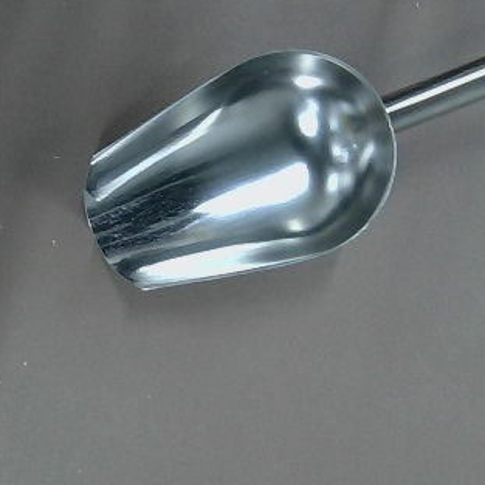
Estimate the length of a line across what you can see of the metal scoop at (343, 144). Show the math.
True size ≈ 8.3 cm
Edge pixels: (293, 51), (378, 209)
Apparent size = √((378 − 293)² + (209 − 51)²) = 179 px
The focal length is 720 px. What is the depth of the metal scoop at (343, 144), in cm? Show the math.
Depth = focal length × true size ÷ apparent size = 720 × 8.3 ÷ 179 = 33.4 cm
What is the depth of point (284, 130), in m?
0.344
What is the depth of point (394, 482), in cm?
36.8
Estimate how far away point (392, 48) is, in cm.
36.8
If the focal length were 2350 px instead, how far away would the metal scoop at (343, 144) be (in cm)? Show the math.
Depth = focal length × true size ÷ apparent size = 2350 × 8.3 ÷ 179 = 109.0 cm
